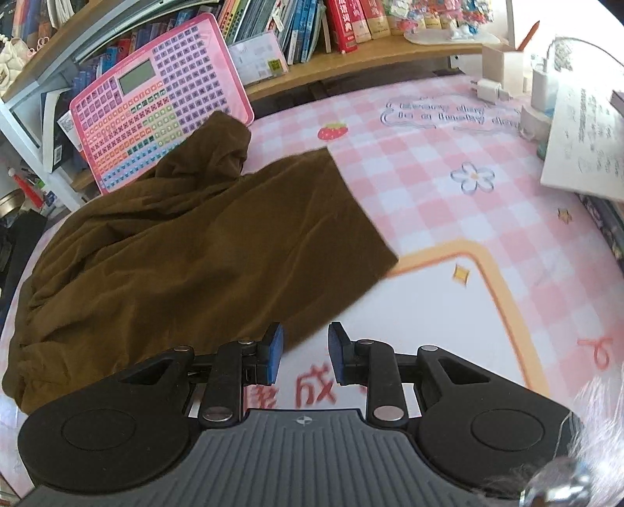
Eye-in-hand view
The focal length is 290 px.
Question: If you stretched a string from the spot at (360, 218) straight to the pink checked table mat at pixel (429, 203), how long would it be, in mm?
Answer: 70 mm

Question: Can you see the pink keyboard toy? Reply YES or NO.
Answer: YES

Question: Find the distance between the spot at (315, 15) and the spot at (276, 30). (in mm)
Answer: 69 mm

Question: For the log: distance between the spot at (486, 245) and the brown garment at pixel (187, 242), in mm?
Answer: 251 mm

